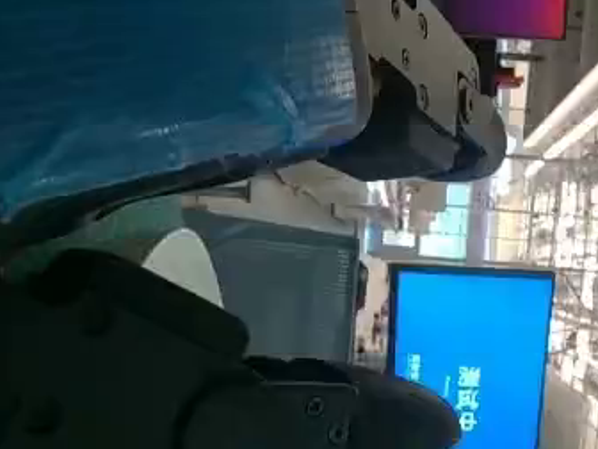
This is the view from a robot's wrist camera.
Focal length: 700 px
From where this photo was taken, how far away is the spot at [431, 339] in meters? ~1.42 metres.
What's the z-distance of the spot at [436, 376] from the camera in meters? ~1.42 metres.
Depth estimate for the spot at [529, 244], please. Report lengths in meters. ~5.14 metres.
Based on this photo, what's the distance between the spot at [445, 335] and the spot at [529, 244] in meters? ~4.00 metres.
does the spot at [445, 335] sit closer to the lens than the spot at [305, 296] does
(yes/no) No.
